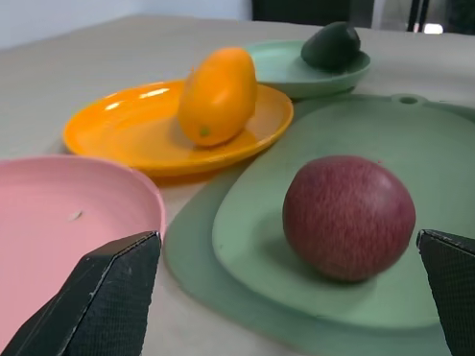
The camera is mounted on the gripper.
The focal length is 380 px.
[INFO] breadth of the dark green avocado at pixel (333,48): 6.3 cm
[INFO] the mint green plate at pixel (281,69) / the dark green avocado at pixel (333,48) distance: 7.0 cm
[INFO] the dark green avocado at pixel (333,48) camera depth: 44.8 cm
